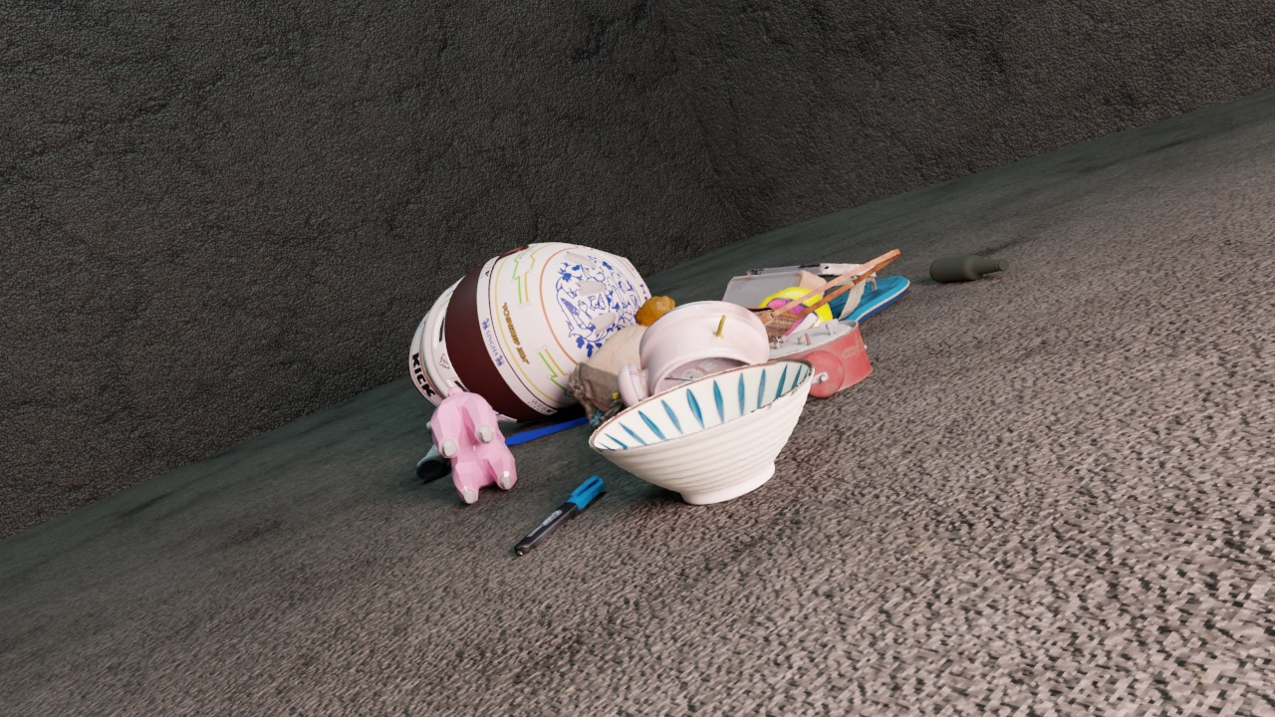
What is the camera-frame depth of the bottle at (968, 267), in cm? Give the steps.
Opposite edges: (929, 272), (1008, 263)
Physical size across the line of sight ≈ 10.1 cm
Size in the image = sqrt((1008 - 929)^2 + (272 - 263)^2) = 80 px
Focal length ≈ 910 px
Distance = focal length * physical size / size in the image = 910 * 10.1 / 80 = 114.9 cm
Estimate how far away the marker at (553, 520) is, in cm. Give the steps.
Opposite edges: (516, 554), (602, 479)
Physical size across the line of sight ≈ 9.4 cm
Size in the image = sqrt((602 - 516)^2 + (554 - 479)^2) = 114 px
Distance = focal length * physical size / size in the image = 910 * 9.4 / 114 = 75.0 cm
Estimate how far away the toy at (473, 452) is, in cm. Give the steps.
Opposite edges: (458, 387), (500, 488)
Physical size across the line of sight ≈ 11.7 cm
Size in the image = sqrt((500 - 458)^2 + (488 - 387)^2) = 109 px
Distance = focal length * physical size / size in the image = 910 * 11.7 / 109 = 97.7 cm
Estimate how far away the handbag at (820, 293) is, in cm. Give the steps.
Opposite edges: (759, 319), (900, 254)
Physical size across the line of sight ≈ 15.6 cm
Size in the image = sqrt((900 - 759)^2 + (319 - 254)^2) = 155 px
Distance = focal length * physical size / size in the image = 910 * 15.6 / 155 = 91.6 cm
